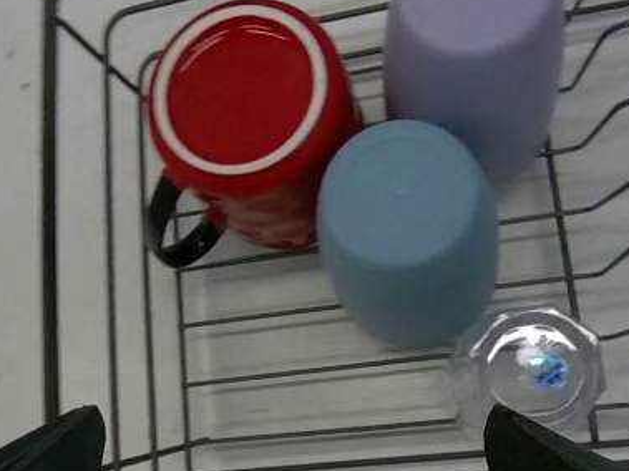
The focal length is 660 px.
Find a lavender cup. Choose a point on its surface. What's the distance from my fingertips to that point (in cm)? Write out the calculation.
Where the fingertips would meet: at (289, 409), depth ≈ 14.9 cm
Lavender cup: at (475, 22), depth ≈ 21.4 cm
Ahead = object depth − fingertip depth = 21.4 − 14.9 = 6.5 cm
Right of the fingertips ≈ 6.1 cm
Down from the fingertips ≈ -12.0 cm
Straight-line distance = √(ahead² + right² + down²) = √(6.5² + 6.1² + (-12.0)²) = 14.9 cm
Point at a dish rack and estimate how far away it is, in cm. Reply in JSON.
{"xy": [273, 432], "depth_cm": 34.1}
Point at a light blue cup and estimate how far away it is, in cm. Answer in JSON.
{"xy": [409, 228], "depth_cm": 21.0}
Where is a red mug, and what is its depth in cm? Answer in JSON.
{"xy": [254, 108], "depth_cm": 25.0}
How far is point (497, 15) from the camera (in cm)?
21.2
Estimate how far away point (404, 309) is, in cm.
23.9
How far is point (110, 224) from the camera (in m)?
0.32
